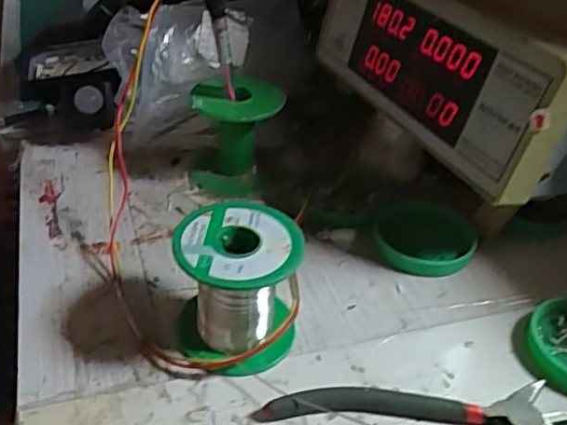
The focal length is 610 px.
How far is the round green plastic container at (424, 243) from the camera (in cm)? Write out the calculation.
Edge pixels: (371, 238), (478, 239)
Real size ≈ 7.2 cm
Size in pixels = √((478 − 371)² + (239 − 238)²) = 107 px
Depth = focal length × real size ÷ size in pixels = 610 × 7.2 ÷ 107 = 41.0 cm
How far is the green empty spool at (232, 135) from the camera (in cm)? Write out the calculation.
Edge pixels: (237, 73), (237, 197)
Real size ≈ 9.4 cm
Size in pixels = 197 − 73 = 124 px
Depth = focal length × real size ÷ size in pixels = 610 × 9.4 ÷ 124 = 46.2 cm
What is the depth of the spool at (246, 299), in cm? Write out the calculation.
Edge pixels: (238, 200), (238, 376)
Real size ≈ 9.9 cm
Size in pixels = 376 − 200 = 176 px
Depth = focal length × real size ÷ size in pixels = 610 × 9.9 ÷ 176 = 34.3 cm
